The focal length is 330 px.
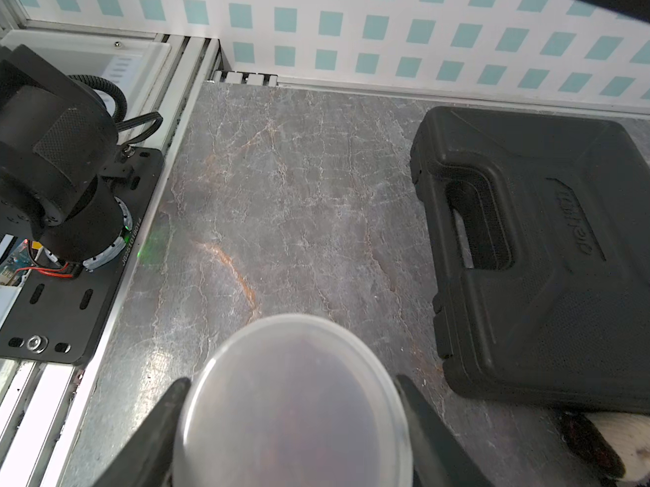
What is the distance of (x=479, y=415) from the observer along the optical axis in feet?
0.861

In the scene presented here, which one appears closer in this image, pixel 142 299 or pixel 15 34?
pixel 142 299

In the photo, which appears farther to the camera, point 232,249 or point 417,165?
point 417,165

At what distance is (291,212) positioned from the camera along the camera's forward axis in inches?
12.72

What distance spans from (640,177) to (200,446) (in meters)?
0.382

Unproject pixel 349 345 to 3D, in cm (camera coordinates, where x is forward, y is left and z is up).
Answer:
(9.0, -0.6, -2.5)

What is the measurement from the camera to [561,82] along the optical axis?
49.9cm

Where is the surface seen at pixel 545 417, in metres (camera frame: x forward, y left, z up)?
(0.268, -0.158, -0.116)

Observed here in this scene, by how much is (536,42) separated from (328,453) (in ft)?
1.801

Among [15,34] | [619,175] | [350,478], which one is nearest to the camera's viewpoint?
[350,478]

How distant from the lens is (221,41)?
44.0 centimetres

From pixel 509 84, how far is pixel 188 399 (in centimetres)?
57.9

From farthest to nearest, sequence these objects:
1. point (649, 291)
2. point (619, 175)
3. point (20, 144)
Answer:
point (619, 175) > point (649, 291) > point (20, 144)

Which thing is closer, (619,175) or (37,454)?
(37,454)

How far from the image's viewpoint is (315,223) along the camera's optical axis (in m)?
0.321

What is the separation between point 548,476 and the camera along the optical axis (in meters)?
0.251

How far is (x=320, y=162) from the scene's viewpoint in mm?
358

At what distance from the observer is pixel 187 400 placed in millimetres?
81

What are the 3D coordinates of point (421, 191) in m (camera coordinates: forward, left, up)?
(0.323, -0.090, 0.048)

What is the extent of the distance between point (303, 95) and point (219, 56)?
6.06 inches

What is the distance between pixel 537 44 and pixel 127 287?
56.1cm

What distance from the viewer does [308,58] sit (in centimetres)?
46.5

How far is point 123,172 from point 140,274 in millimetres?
100
